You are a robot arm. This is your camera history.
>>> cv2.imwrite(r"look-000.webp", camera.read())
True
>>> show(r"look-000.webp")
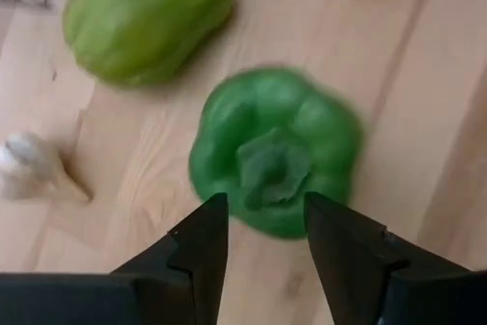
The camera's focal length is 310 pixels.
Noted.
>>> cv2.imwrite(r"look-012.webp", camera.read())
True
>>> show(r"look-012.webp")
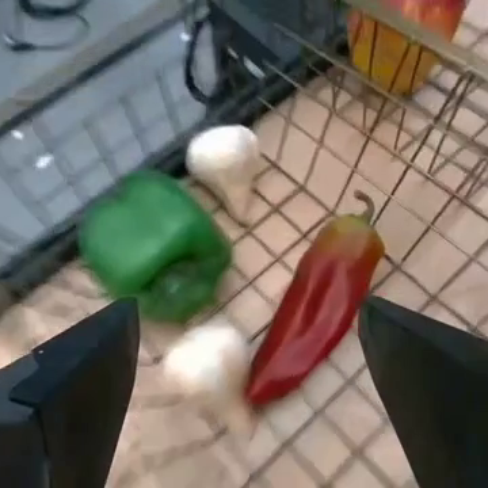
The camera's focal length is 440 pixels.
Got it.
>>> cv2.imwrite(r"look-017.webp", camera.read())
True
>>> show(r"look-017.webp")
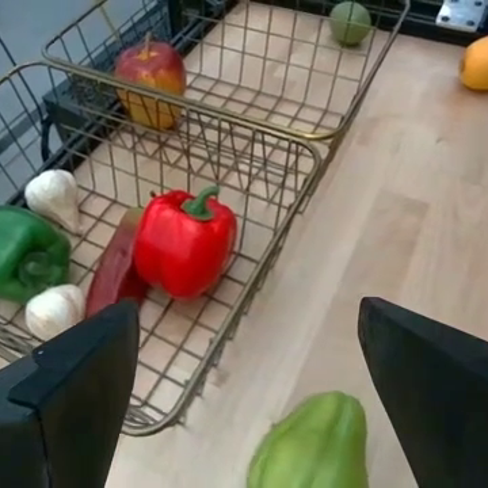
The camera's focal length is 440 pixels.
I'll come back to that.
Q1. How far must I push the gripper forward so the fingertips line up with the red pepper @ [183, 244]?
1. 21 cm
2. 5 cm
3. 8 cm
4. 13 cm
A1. 1. 21 cm

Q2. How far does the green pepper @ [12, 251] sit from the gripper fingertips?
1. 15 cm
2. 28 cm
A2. 2. 28 cm

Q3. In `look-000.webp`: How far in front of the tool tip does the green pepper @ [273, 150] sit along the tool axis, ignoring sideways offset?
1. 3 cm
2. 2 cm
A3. 2. 2 cm

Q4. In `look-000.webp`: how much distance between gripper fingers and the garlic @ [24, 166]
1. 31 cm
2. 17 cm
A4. 2. 17 cm

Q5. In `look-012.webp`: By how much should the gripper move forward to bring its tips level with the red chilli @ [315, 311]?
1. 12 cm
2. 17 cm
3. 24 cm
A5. 1. 12 cm

